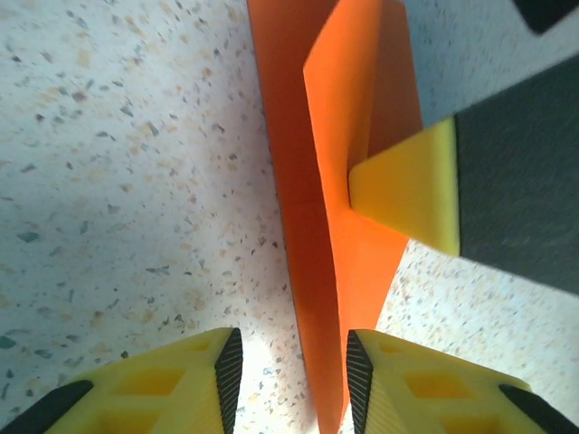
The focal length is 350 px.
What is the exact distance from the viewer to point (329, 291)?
12.9cm

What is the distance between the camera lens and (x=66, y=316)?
0.094 meters

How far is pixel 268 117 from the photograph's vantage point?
5.19 inches

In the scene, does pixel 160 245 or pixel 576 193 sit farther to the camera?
pixel 160 245

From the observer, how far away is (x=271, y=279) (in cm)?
13.0

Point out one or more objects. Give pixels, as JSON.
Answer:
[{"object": "paper", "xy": [317, 181]}]

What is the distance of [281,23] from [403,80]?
75mm

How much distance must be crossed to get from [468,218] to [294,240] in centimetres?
6.2

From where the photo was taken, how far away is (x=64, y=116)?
9.6 centimetres

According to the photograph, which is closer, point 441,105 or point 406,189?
point 406,189

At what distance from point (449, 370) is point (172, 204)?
0.087m

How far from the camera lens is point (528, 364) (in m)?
0.233

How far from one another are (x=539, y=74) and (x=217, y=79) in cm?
9.4

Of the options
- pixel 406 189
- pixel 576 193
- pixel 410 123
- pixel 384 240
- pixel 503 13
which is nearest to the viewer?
pixel 576 193

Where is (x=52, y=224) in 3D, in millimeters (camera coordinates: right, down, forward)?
(-64, 2, 94)

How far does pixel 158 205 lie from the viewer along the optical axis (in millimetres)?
109

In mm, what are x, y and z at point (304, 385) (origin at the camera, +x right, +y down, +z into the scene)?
(6, 65, 135)

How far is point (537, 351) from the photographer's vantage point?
0.241 m
